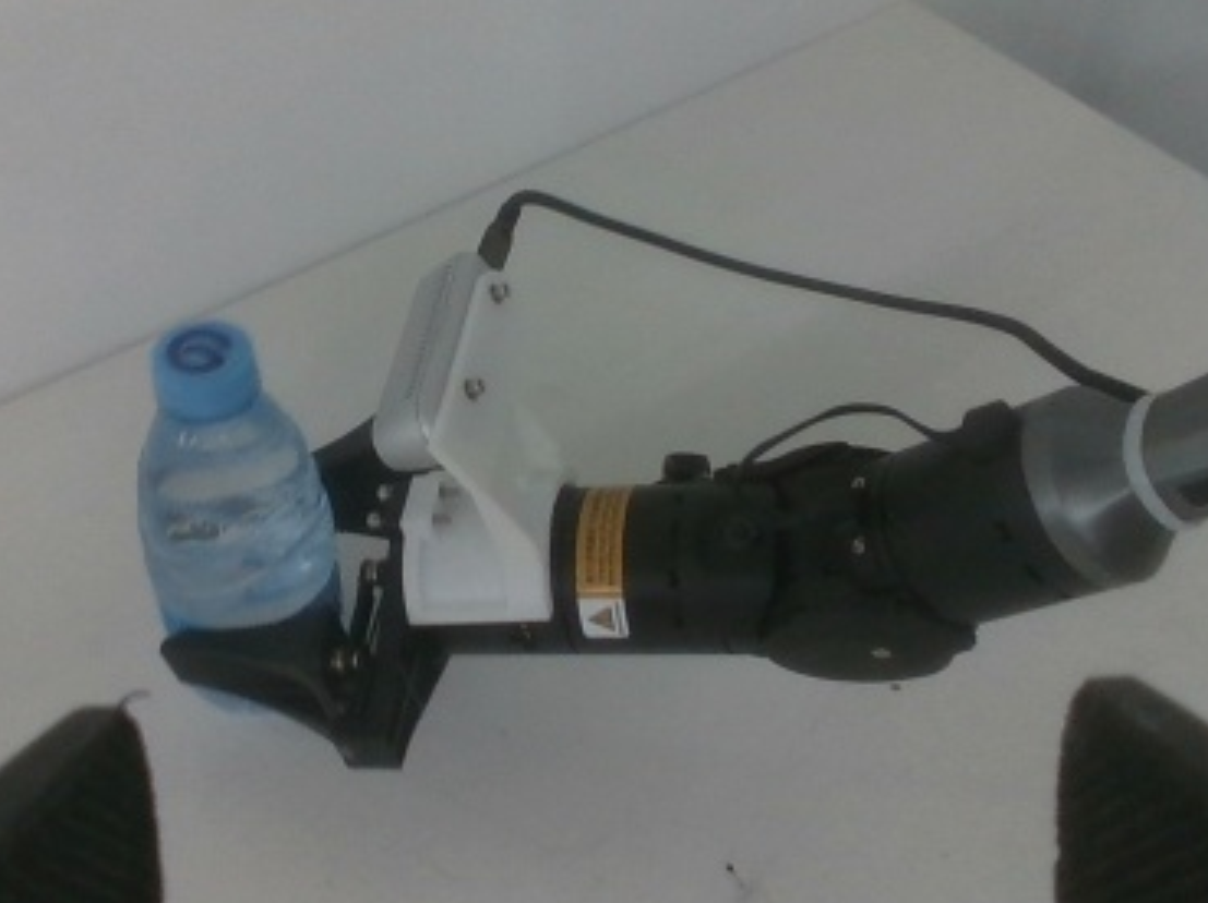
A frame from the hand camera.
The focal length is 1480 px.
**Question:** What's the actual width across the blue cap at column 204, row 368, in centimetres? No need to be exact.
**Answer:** 3 centimetres.

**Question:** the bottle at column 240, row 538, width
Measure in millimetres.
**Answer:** 53 millimetres.

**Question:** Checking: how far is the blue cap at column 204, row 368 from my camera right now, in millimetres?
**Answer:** 447 millimetres.

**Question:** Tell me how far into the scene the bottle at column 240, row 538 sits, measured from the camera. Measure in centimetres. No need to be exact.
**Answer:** 46 centimetres.

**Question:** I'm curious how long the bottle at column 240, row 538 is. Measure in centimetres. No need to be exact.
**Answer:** 10 centimetres.

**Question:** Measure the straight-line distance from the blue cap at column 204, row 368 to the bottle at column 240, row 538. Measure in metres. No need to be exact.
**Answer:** 0.05 metres.

